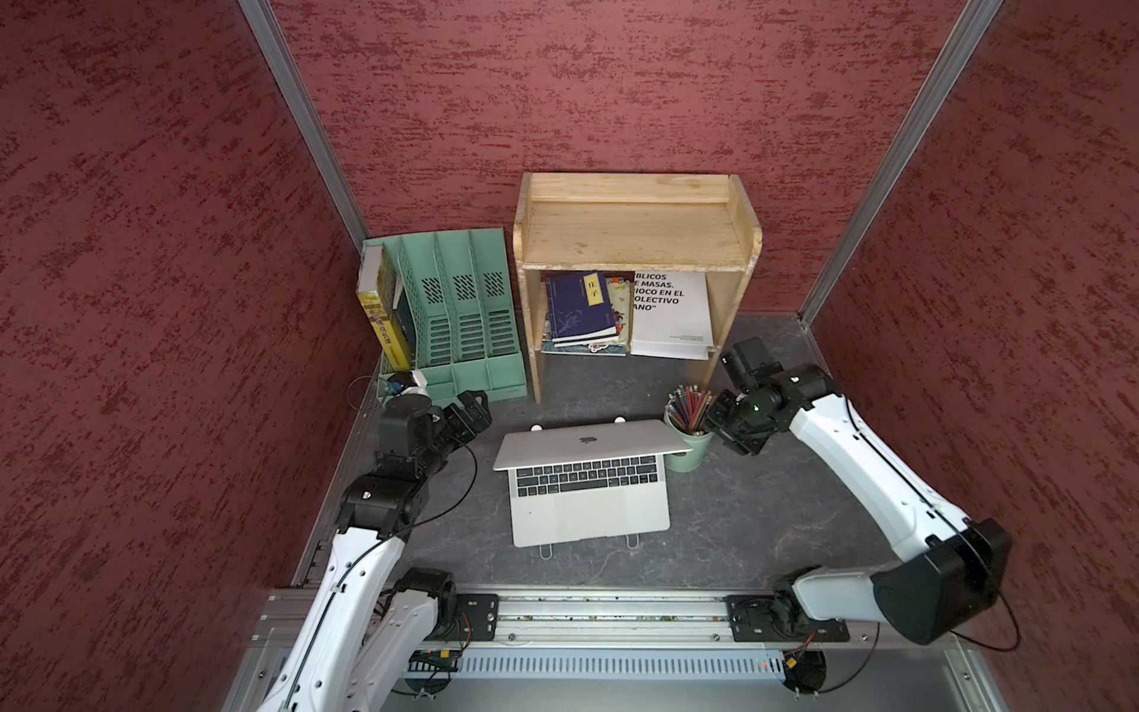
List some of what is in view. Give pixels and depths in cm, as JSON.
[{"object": "yellow book", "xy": [375, 287], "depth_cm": 90.9}, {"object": "dark blue book", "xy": [579, 306], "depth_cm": 90.5}]
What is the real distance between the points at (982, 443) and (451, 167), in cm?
112.8
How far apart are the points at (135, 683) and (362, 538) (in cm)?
39.8
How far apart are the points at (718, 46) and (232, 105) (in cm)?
81.2
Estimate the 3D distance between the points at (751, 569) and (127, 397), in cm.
99.1
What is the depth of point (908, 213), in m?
0.895
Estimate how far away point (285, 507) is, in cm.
80.9
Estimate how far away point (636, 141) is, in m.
0.886
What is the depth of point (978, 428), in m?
0.734
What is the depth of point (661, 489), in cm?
84.2
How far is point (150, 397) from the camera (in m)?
0.558
